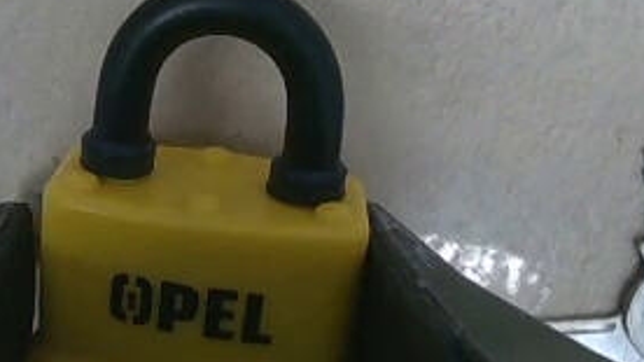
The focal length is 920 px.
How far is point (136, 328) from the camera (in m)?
0.13
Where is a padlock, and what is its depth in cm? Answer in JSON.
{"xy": [199, 265], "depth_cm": 12.4}
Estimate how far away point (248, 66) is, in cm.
14.5
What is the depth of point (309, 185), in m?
0.13
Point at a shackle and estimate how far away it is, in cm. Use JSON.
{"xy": [215, 5], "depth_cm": 12.2}
